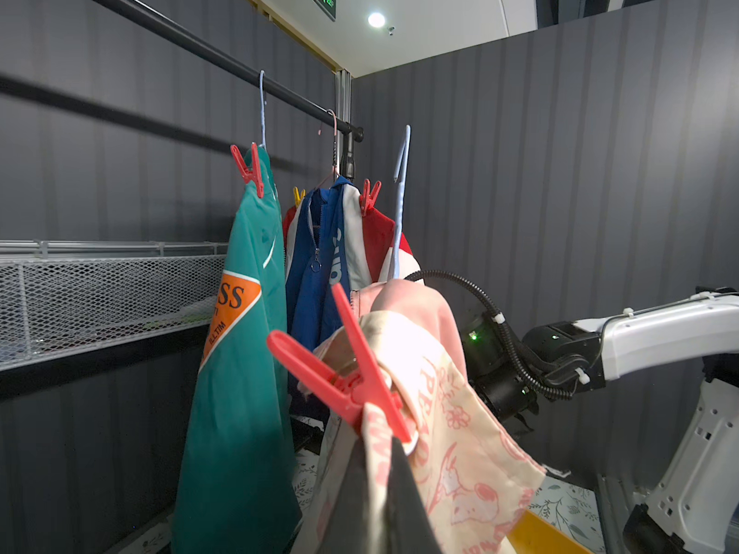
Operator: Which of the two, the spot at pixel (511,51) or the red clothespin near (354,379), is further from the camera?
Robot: the spot at pixel (511,51)
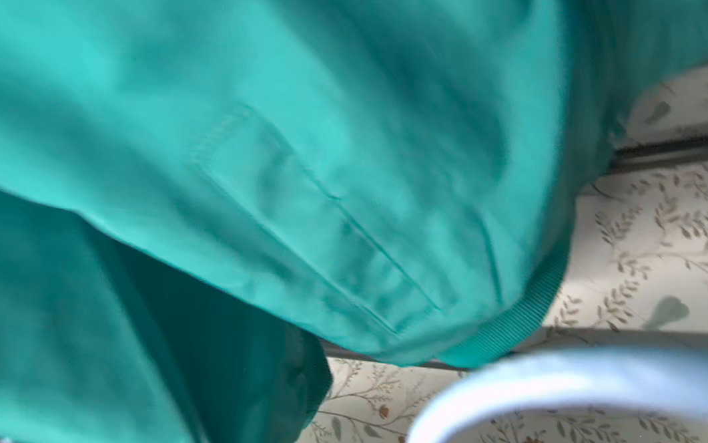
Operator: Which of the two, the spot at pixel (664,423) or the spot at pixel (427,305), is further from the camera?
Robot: the spot at pixel (664,423)
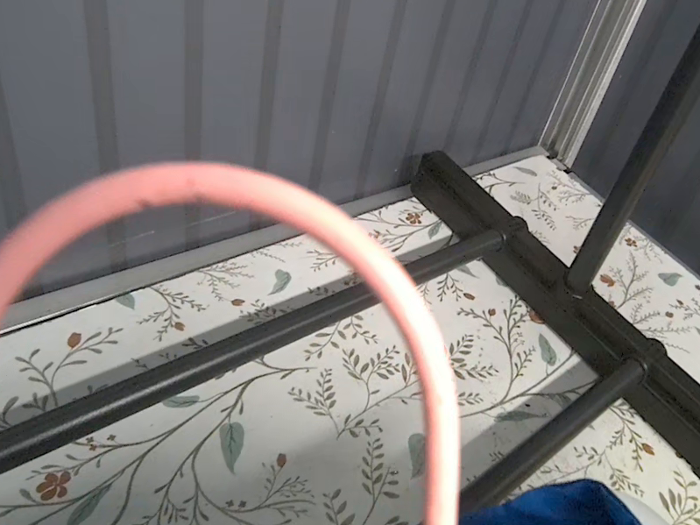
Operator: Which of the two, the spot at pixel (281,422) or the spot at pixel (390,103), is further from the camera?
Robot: the spot at pixel (390,103)
